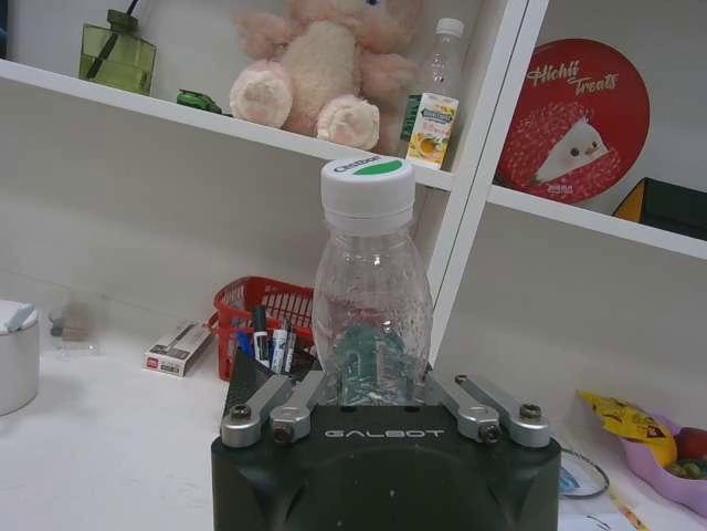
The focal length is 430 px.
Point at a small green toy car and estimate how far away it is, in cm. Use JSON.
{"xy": [199, 100], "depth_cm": 51.2}
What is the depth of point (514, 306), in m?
0.693
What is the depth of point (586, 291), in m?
0.679
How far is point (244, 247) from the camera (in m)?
0.700
